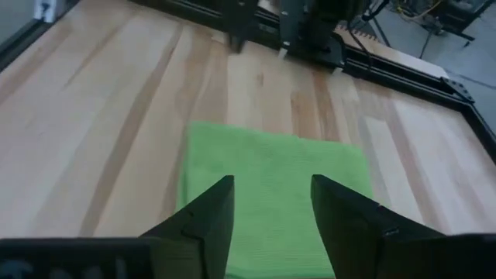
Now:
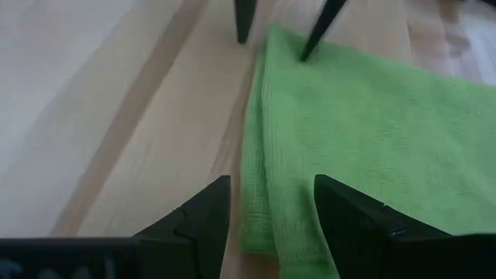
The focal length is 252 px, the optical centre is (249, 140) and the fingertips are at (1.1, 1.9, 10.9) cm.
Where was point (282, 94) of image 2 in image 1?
[198, 169]
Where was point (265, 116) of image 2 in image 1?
[188, 186]
